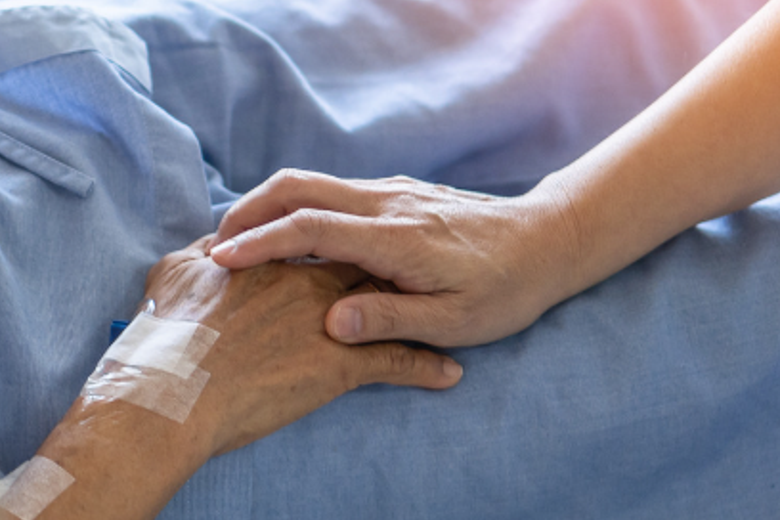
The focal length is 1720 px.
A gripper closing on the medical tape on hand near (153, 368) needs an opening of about 2.0 in.
